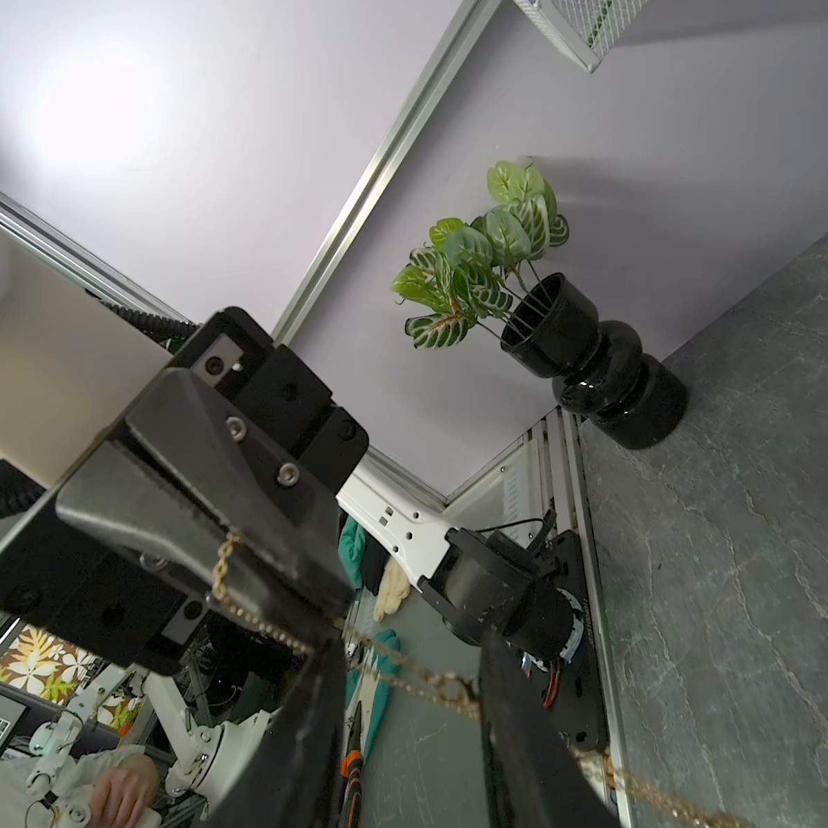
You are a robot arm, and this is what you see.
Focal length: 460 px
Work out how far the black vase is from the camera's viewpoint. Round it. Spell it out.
eighteen inches
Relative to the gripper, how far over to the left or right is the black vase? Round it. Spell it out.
right by eight inches
